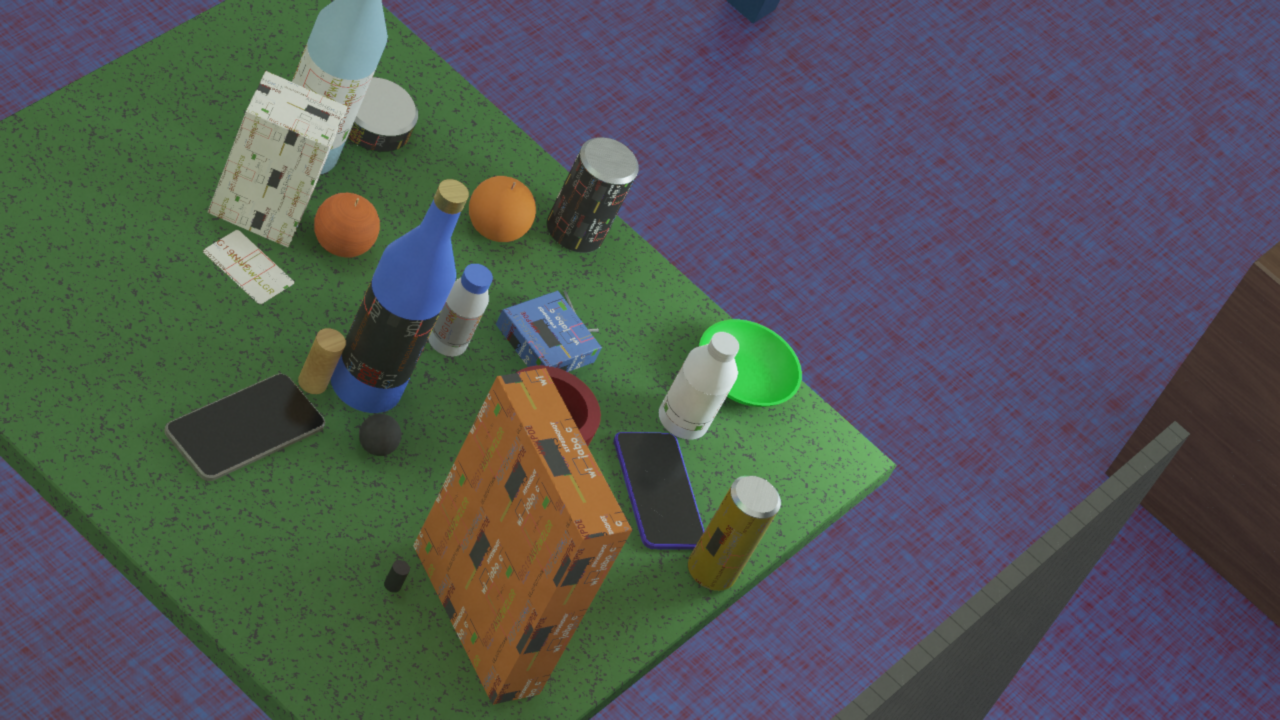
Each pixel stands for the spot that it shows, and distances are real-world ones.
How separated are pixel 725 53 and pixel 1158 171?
0.744 meters

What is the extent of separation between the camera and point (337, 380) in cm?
370.6

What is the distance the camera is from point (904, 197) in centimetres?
562.9

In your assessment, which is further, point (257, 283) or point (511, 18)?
point (511, 18)

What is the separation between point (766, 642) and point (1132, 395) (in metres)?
0.866

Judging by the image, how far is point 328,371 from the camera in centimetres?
367.9

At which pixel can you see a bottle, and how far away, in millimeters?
[400, 308], 3595 millimeters

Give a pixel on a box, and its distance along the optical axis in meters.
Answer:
[276,158], 3.734 meters

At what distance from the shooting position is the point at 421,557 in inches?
142.10

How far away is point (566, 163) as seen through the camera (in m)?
5.422

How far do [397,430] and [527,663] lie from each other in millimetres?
309

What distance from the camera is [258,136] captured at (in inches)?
146.41

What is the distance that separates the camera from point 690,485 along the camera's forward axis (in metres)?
3.789

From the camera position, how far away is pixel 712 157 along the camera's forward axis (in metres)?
5.538

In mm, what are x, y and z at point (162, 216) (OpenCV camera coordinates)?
(-495, -149, 3787)

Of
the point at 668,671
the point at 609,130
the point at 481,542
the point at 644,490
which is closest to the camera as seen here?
the point at 481,542

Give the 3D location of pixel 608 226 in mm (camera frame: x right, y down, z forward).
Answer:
(-34, -144, 3939)

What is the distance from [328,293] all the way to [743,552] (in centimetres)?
51.9

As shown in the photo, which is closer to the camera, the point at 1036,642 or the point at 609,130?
the point at 1036,642
